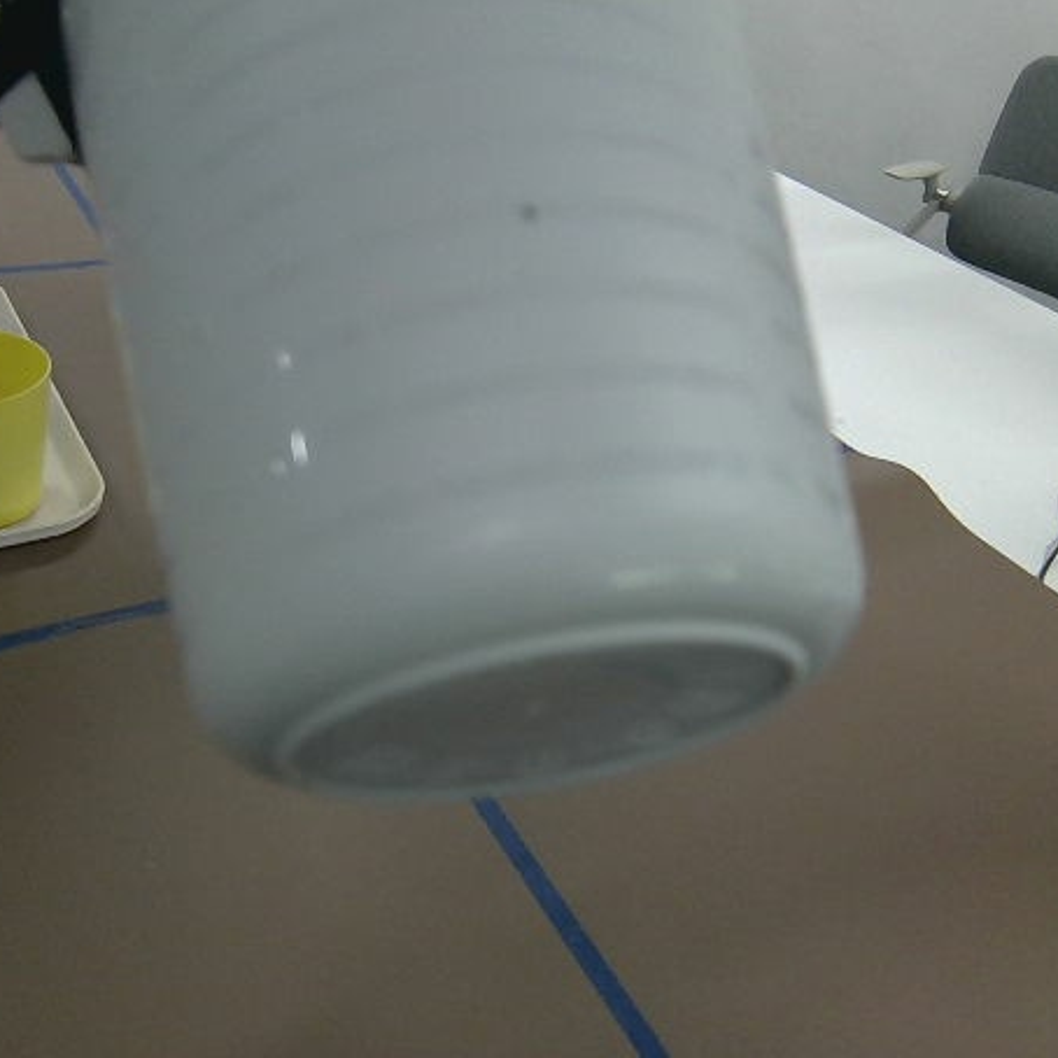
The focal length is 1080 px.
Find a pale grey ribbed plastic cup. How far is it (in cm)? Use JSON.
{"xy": [460, 357], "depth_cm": 9.3}
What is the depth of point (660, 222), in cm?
10.0
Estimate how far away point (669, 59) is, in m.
0.11
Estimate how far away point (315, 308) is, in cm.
9.8
